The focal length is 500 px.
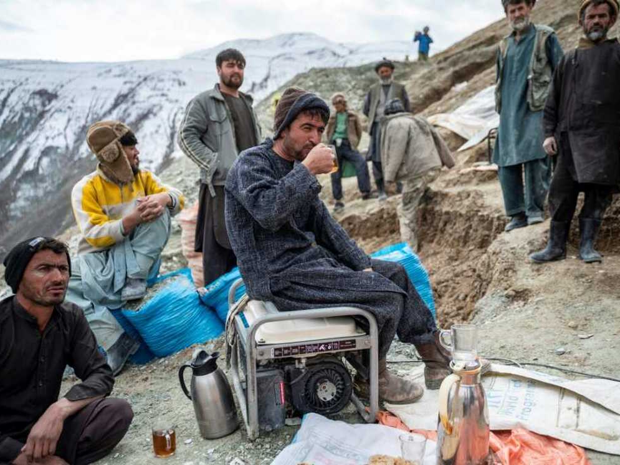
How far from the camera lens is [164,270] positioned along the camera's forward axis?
7.55 metres

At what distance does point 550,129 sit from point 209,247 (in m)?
3.11

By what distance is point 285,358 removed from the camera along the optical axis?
2485mm

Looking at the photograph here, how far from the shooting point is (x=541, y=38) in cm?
468

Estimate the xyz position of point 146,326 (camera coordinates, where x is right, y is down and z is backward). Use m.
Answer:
(-1.35, 0.78, -4.18)

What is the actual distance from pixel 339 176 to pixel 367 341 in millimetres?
6601

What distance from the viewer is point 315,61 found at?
24.0 meters

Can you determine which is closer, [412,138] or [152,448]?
[152,448]

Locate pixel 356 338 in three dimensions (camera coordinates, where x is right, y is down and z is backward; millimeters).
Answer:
(225, 510, -2397)

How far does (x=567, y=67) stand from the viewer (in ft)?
13.4

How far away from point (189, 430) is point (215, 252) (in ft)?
6.19

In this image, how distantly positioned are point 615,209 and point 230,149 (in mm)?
3522

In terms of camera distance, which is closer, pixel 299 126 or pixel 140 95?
pixel 299 126

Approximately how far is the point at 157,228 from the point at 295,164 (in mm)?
2354

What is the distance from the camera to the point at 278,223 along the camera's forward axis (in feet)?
7.68

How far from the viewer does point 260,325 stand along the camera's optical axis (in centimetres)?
227

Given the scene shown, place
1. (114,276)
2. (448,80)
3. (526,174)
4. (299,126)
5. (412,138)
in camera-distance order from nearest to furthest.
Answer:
(299,126), (114,276), (526,174), (412,138), (448,80)

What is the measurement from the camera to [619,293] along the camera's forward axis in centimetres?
361

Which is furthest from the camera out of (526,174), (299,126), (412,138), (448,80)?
(448,80)

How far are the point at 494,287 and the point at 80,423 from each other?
343 cm

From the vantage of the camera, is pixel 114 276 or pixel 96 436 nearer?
pixel 96 436

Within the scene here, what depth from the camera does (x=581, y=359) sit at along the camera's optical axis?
2.92 metres

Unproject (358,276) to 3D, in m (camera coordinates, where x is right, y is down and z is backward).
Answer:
(0.24, 0.22, -2.46)
